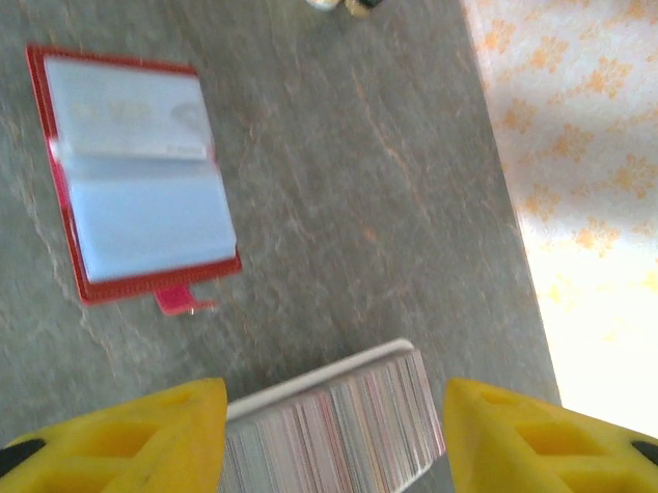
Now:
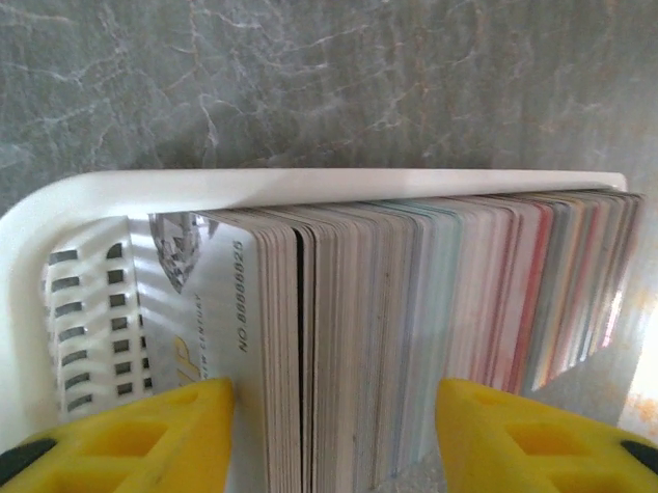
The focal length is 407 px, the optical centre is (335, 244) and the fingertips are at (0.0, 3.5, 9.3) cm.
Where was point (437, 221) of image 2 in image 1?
[241, 431]
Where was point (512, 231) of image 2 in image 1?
[298, 415]
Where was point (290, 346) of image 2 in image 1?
out of view
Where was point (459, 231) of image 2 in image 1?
[257, 431]
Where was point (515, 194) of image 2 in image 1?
[313, 386]
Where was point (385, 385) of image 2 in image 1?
out of view
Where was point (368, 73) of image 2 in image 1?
[215, 348]
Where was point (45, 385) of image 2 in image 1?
out of view
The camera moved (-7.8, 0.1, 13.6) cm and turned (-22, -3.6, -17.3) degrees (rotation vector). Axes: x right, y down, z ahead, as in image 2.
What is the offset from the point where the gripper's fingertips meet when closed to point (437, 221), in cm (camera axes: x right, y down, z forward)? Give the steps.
Match in image 1: (241, 431)
Lens distortion: small
With the camera's turn undone = (241, 431) rotated by (22, 3.6, 17.3) degrees = (250, 235)
Shift in x = 250 − 437 = -187 px
Pixels from centre = 250 − 335 = -85 px
Depth = (focal length × move right − pixels from centre × move ahead) / shift = (407 × (-7.8) − (-85) × 13.6) / (-187) = (-3174.6 − (-1156)) / (-187) = -2018.6 / (-187) = 10.8 cm
Right of the camera = (x − centre x) × depth / focal length = (437 − 335) × 10.8 / 407 = 2.7 cm
Down from the camera = (y − centre y) × depth / focal length = (221 − 244) × 10.8 / 407 = -0.6 cm
Offset = (right, down, depth) − fingertips = (2.7, -0.6, 10.8) − (0.0, 3.5, 9.3) = (2.7, -4.1, 1.5) cm
Between the fingers? no
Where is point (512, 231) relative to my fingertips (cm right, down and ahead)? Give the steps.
Match in image 1: (298, 415)
Lens distortion: small
With the camera's turn undone = (298, 415) rotated by (22, 3.6, 17.3) degrees = (303, 238)
Shift in x = 303 − 512 = -209 px
Pixels from centre = 303 − 335 = -32 px
Depth = (focal length × move right − pixels from centre × move ahead) / shift = (407 × (-7.8) − (-32) × 13.6) / (-209) = (-3174.6 − (-435.2)) / (-209) = -2739.4 / (-209) = 13.1 cm
Right of the camera = (x − centre x) × depth / focal length = (512 − 335) × 13.1 / 407 = 5.7 cm
Down from the camera = (y − centre y) × depth / focal length = (231 − 244) × 13.1 / 407 = -0.4 cm
Offset = (right, down, depth) − fingertips = (5.7, -0.4, 13.1) − (0.0, 3.5, 9.3) = (5.7, -3.9, 3.8) cm
Between the fingers? no
